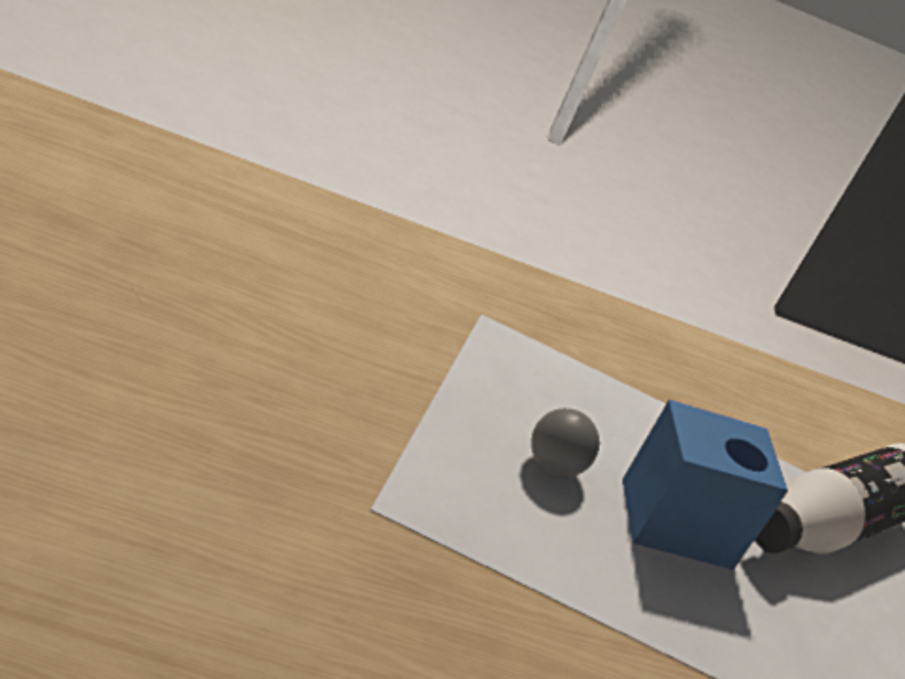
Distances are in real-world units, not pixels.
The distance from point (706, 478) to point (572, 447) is 82 millimetres.
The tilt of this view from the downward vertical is 57 degrees.
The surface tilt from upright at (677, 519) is 0 degrees.
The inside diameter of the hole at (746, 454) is 29 millimetres.
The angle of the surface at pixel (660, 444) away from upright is 0 degrees.
